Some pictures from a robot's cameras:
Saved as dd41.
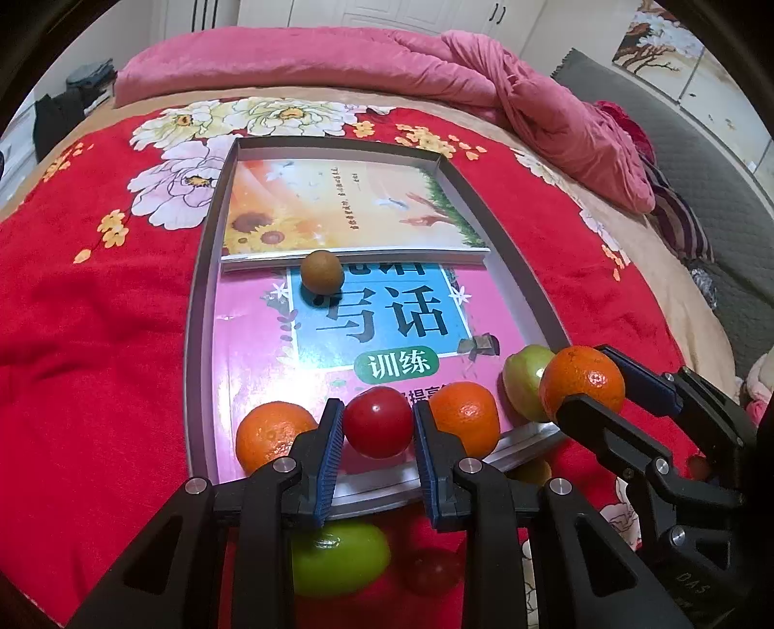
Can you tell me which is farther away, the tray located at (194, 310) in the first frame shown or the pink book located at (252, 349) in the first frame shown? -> I think the pink book.
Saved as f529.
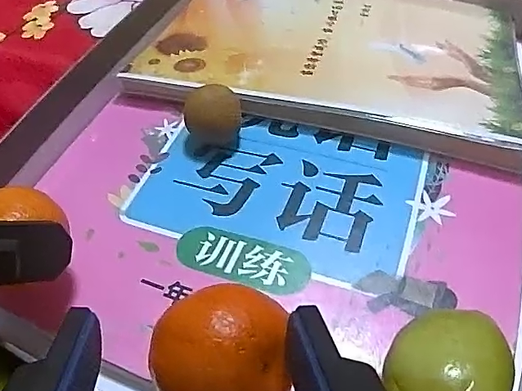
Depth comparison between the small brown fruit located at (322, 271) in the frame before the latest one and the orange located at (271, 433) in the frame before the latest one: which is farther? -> That would be the small brown fruit.
